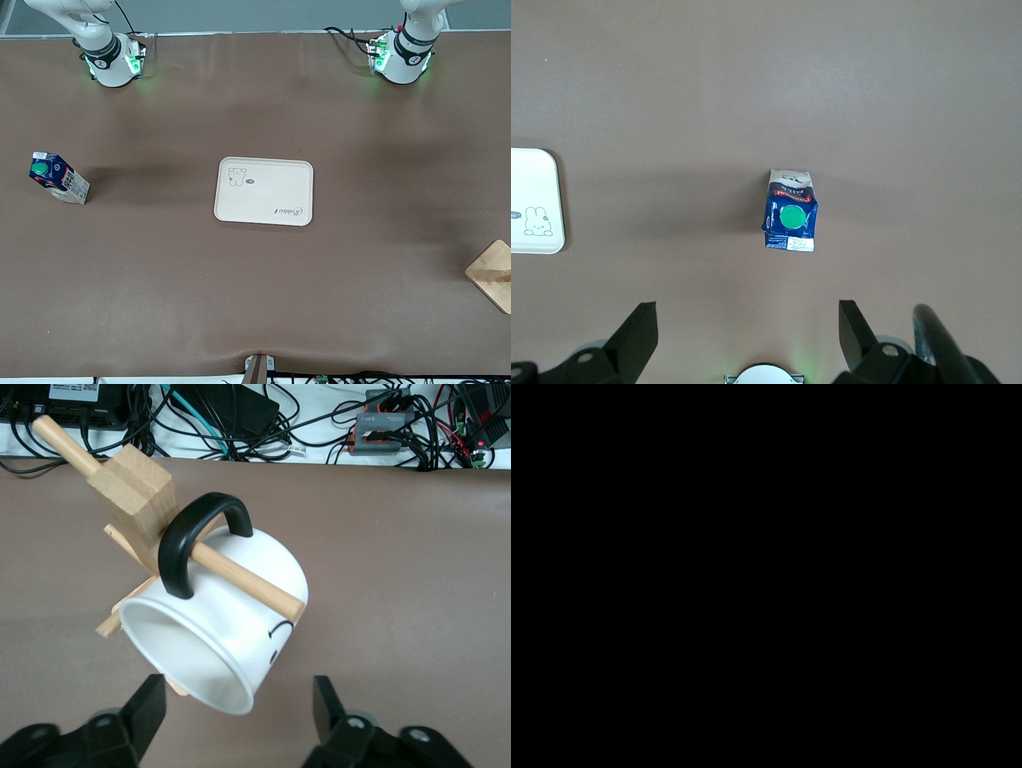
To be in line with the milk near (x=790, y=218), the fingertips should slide 1.7 inches to the right.
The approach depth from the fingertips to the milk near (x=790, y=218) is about 10.1 inches.
